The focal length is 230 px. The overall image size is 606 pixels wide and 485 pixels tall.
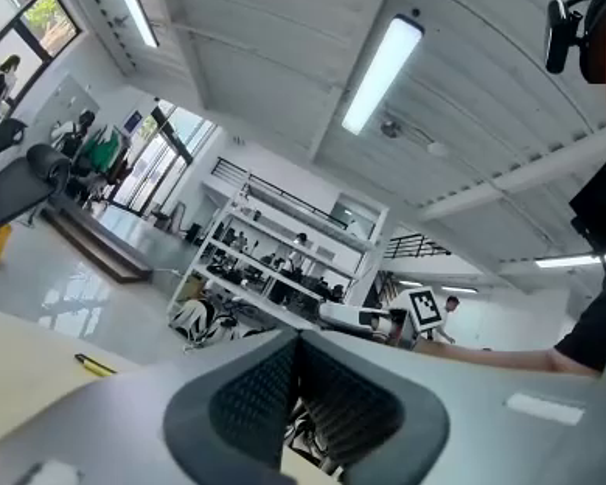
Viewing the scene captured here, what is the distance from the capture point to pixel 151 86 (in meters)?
3.075

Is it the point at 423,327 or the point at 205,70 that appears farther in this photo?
the point at 205,70

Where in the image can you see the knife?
(95,364)

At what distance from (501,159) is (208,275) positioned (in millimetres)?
3310

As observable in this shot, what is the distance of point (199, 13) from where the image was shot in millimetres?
1576

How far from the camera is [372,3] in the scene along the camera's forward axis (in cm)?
93.0

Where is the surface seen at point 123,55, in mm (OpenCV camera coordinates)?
(-3084, -3097, 2607)

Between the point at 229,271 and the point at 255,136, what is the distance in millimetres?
2040

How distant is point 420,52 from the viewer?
1.273m

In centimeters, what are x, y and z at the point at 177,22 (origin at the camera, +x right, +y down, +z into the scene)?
(-132.6, -227.4, 163.7)

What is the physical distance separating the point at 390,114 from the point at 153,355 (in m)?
3.054

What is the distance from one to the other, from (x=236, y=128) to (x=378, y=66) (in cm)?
261.9

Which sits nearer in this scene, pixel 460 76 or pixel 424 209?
pixel 460 76

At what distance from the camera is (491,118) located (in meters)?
1.468

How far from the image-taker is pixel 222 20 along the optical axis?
5.298 ft

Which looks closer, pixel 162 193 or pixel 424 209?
pixel 424 209

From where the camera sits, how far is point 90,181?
10.972 feet

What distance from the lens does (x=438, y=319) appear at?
347mm
